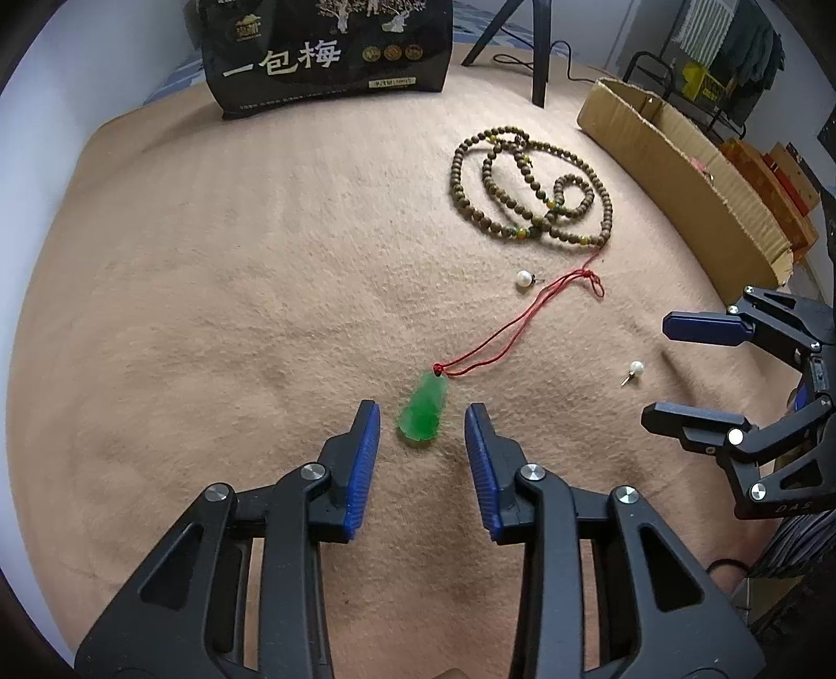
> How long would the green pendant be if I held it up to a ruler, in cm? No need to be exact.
3 centimeters.
